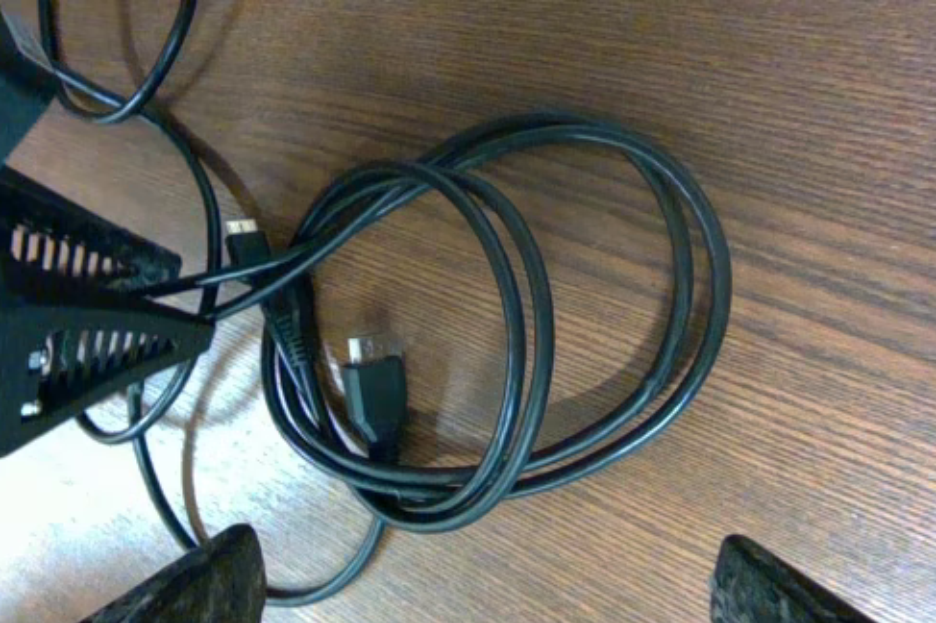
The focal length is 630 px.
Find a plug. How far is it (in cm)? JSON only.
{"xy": [371, 373], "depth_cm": 22.6}
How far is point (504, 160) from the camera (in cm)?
21.9
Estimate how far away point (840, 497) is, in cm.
17.5
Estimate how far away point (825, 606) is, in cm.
7.1
